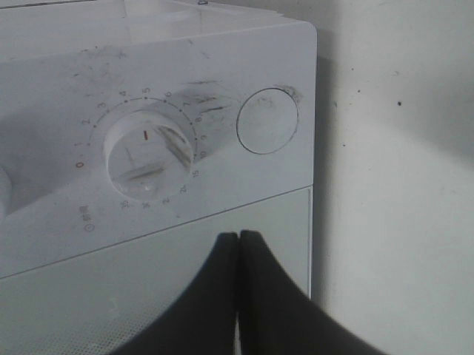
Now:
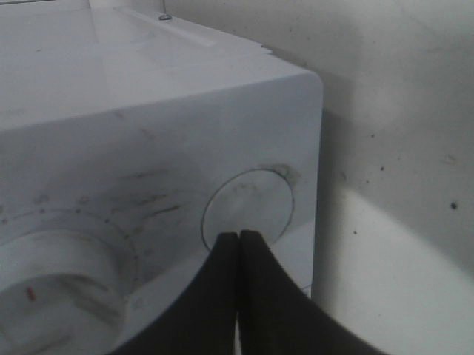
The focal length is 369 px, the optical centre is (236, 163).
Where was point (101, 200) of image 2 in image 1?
[178, 96]
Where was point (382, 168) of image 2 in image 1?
[358, 91]
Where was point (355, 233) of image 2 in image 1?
[344, 145]
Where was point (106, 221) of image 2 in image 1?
[180, 110]
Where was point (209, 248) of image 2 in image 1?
[241, 142]
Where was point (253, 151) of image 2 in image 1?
[270, 74]
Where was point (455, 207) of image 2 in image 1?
[400, 104]
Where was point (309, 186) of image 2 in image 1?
[308, 105]
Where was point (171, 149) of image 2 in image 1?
[219, 66]
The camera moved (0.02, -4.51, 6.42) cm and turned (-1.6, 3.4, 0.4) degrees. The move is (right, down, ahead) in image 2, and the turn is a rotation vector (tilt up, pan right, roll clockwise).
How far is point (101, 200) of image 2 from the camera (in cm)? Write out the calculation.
In image 1: (178, 96)
Lens distortion: small
Corrected for the turn = (178, 96) rotated by (1.6, -3.4, -0.4) degrees = (154, 85)
Parallax in y = 85 - 200 = -115 px
Pixels from centre = 85 - 163 = -78 px
Depth = (focal length * move down - pixels from centre * move ahead) / parallax = (369 * (-4.51) - (-78) * 6.42) / (-115) = (-1664.19 - (-500.76)) / (-115) = -1163.43 / (-115) = 10.1 cm
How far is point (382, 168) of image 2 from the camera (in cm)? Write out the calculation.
In image 1: (358, 91)
Lens distortion: small
Corrected for the turn = (358, 91) rotated by (1.6, -3.4, -0.4) degrees = (334, 81)
Parallax in y = 81 - 168 = -87 px
Pixels from centre = 81 - 163 = -82 px
Depth = (focal length * move down - pixels from centre * move ahead) / parallax = (369 * (-4.51) - (-82) * 6.42) / (-87) = (-1664.19 - (-526.44)) / (-87) = -1137.75 / (-87) = 13.1 cm
